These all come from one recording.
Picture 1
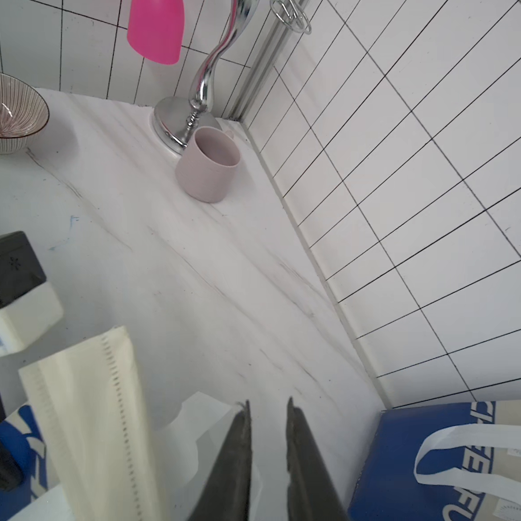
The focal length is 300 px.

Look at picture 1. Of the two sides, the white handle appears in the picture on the right.
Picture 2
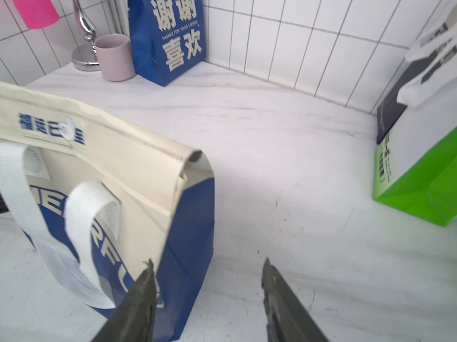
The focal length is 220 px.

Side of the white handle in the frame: left.
